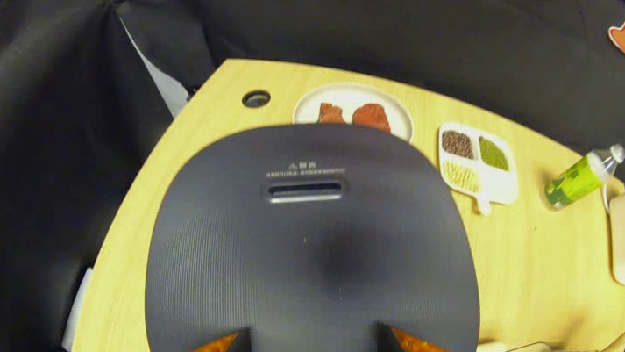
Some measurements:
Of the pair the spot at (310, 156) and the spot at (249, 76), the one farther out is the spot at (249, 76).
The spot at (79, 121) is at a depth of sixty-two centimetres.
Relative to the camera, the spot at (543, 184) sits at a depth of forty-five centimetres.
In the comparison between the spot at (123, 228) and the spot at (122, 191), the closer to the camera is the spot at (123, 228).
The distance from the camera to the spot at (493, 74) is forty-four centimetres.
